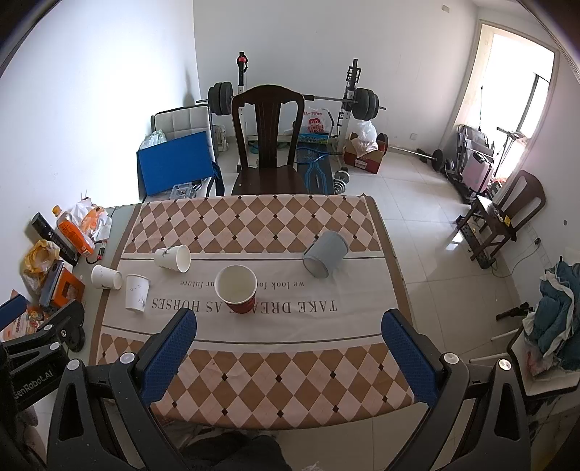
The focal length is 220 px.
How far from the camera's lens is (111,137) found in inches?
28.32

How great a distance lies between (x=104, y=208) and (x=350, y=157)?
206.6 centimetres

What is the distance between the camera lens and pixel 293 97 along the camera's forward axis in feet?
3.48

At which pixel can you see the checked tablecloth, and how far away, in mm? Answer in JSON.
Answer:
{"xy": [276, 376], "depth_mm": 427}

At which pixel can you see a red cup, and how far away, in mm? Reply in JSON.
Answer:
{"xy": [236, 289], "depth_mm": 482}

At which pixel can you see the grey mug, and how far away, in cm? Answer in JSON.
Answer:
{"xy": [326, 258], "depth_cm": 52.2}

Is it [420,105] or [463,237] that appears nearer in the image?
[463,237]

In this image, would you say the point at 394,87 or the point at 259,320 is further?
the point at 394,87

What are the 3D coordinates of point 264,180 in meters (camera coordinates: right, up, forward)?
(-0.147, 0.397, 1.313)

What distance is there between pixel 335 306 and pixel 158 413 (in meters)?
0.51

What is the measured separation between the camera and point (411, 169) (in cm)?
221.3

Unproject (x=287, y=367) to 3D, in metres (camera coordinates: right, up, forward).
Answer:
(-0.002, -0.266, 0.440)

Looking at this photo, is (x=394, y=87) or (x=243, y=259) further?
(x=394, y=87)

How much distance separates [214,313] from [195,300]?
6.2cm

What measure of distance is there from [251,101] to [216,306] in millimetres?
1103

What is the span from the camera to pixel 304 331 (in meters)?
0.49

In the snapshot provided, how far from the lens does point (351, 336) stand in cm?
48.5

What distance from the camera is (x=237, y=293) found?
1.599 ft

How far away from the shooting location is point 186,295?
52.5cm

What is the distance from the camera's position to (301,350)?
1.526 ft
